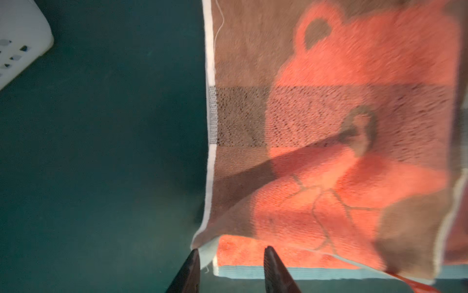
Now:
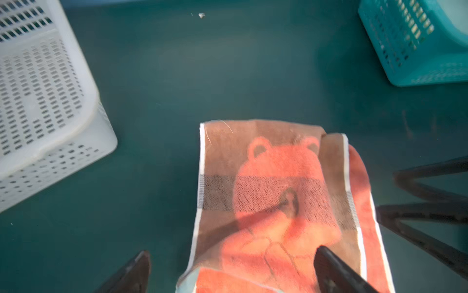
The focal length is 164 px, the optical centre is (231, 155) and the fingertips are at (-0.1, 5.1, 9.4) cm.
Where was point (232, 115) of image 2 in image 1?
out of view
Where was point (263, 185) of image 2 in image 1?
[316, 102]
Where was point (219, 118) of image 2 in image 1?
out of view
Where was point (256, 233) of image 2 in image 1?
[305, 181]
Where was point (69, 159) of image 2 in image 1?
out of view
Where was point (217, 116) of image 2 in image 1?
out of view
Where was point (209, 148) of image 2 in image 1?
[222, 31]
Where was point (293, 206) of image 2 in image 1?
[366, 138]
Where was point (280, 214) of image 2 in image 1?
[346, 152]
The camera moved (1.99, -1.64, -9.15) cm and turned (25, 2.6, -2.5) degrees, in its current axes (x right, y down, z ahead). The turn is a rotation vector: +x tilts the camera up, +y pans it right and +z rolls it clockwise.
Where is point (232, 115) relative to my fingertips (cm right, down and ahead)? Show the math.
Same point in image 1: out of view, so can't triangulate
Depth ≈ 26.9 cm
Right of the camera ≈ 0.1 cm
Down from the camera ≈ -6.1 cm
From the fingertips = (right, down, depth) - fingertips = (0.1, -6.1, 26.9) - (-0.1, 5.1, 9.4) = (0.2, -11.2, 17.5) cm
Between the fingers? no
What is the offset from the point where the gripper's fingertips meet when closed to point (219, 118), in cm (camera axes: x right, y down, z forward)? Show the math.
Same point in image 1: out of view, so can't triangulate
Depth ≈ 26.7 cm
Right of the camera ≈ -2.0 cm
Down from the camera ≈ -5.5 cm
From the fingertips = (right, down, depth) - fingertips = (-2.0, -5.5, 26.7) - (-0.1, 5.1, 9.4) = (-1.9, -10.6, 17.3) cm
Between the fingers? no
